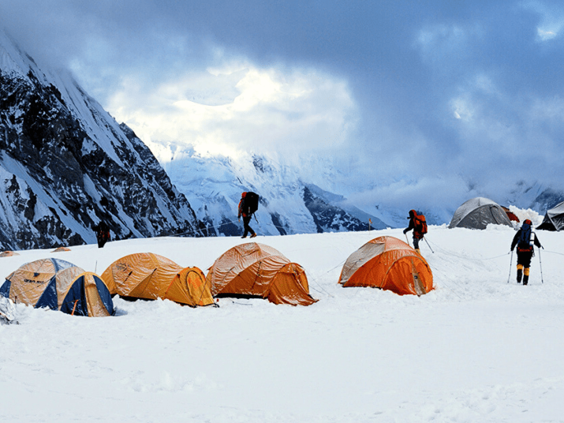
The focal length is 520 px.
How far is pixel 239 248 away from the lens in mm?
18359

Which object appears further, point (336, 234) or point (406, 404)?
point (336, 234)

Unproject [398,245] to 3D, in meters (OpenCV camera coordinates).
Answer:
(4.34, 1.25, 19.47)

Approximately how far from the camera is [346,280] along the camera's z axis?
1969 cm

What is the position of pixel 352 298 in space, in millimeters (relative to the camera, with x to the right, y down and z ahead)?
(2342, 2907, 17465)

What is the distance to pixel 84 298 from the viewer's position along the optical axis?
14.9 m

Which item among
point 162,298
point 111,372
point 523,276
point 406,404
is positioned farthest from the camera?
point 523,276

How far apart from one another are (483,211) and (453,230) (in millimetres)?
5465

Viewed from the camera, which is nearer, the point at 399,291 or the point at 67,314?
the point at 67,314

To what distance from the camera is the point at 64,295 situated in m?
14.7

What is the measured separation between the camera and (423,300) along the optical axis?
1727 cm

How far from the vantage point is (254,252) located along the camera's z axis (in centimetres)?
1801

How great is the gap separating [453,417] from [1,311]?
1135 cm

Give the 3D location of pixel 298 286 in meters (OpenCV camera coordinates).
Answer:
(0.54, 2.44, 17.15)

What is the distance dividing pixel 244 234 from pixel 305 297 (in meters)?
10.0

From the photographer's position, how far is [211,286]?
57.9ft

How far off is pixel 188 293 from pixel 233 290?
183 cm

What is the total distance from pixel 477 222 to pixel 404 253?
72.9ft

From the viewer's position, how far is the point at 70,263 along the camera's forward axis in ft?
52.6

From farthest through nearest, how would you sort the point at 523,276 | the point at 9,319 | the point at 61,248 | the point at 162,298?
the point at 61,248, the point at 523,276, the point at 162,298, the point at 9,319

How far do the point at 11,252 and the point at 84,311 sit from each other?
52.8ft

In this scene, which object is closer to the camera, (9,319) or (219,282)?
(9,319)

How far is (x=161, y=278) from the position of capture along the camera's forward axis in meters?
16.6
